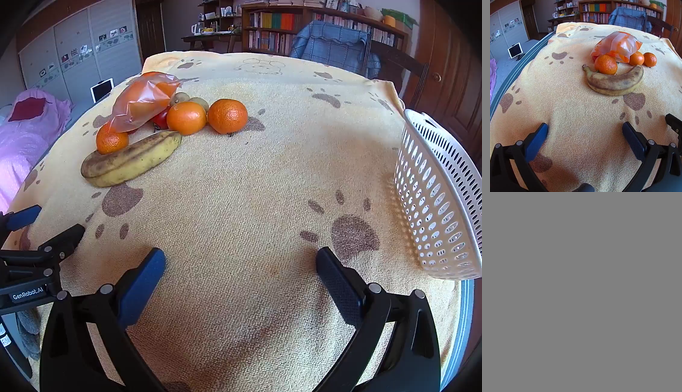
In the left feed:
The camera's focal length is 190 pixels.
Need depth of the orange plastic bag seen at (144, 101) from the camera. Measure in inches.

Close to 5.3 inches.

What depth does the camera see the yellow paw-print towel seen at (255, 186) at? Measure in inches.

Roughly 5.7 inches.

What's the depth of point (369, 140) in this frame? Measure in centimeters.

17.9 centimeters, roughly.

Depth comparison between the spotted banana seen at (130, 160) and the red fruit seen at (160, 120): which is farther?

The red fruit is more distant.

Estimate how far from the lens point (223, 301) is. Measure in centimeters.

Somewhere near 9.6 centimeters.

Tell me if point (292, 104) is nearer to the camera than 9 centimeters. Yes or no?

no

